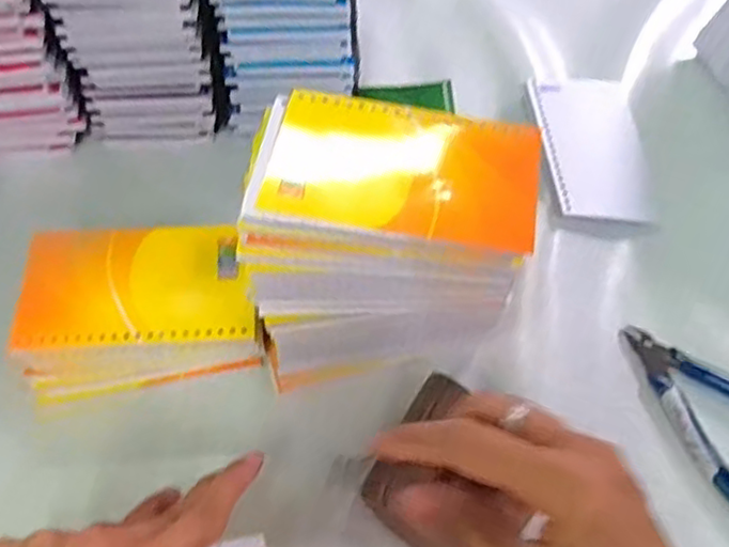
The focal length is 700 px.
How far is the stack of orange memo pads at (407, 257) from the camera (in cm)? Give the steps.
Edges: (237, 232), (537, 232)
Actual span ≈ 16.8 cm
Apparent span = 537 - 237 = 300 px
Depth = focal length · actual span / apparent span = 700 · 16.8 / 300 = 39.2 cm
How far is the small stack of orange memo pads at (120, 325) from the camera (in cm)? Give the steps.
Edges: (7, 340), (261, 340)
Actual span ≈ 15.1 cm
Apparent span = 261 - 7 = 254 px
Depth = focal length · actual span / apparent span = 700 · 15.1 / 254 = 41.6 cm
